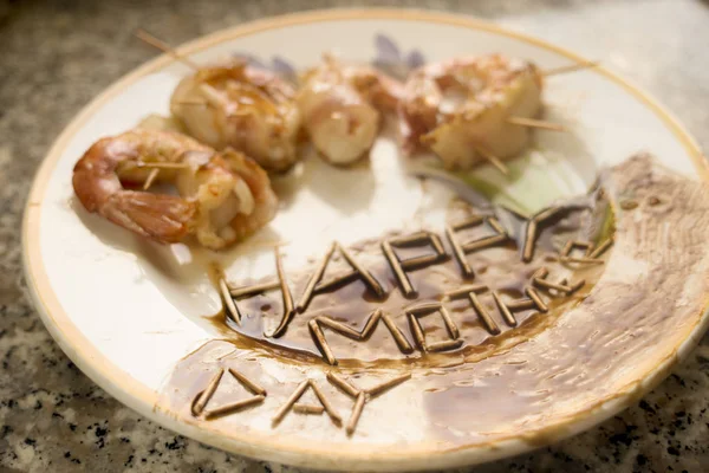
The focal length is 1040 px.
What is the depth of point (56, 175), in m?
0.366
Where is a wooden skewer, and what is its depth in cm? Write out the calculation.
Pixel: (164, 47)
Edge pixels: (136, 31), (199, 69)
Span in pixels = sqrt((199 - 136)**2 + (69 - 31)**2) = 74 px
Physical span ~ 2.8 cm
Depth = focal length * physical span / span in pixels = 1040 * 2.8 / 74 = 39.4 cm
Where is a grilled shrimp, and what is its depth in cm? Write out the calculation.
Pixel: (194, 176)
Edge pixels: (76, 169), (274, 207)
Span in pixels = sqrt((274 - 76)**2 + (207 - 169)**2) = 202 px
Physical span ~ 7.0 cm
Depth = focal length * physical span / span in pixels = 1040 * 7.0 / 202 = 36.0 cm
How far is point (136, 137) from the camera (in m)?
0.368
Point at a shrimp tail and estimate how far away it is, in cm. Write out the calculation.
Pixel: (153, 214)
Edge pixels: (103, 206), (195, 222)
Span in pixels = sqrt((195 - 103)**2 + (222 - 206)**2) = 93 px
Physical span ~ 3.2 cm
Depth = focal length * physical span / span in pixels = 1040 * 3.2 / 93 = 35.8 cm
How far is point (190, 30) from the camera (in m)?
0.490
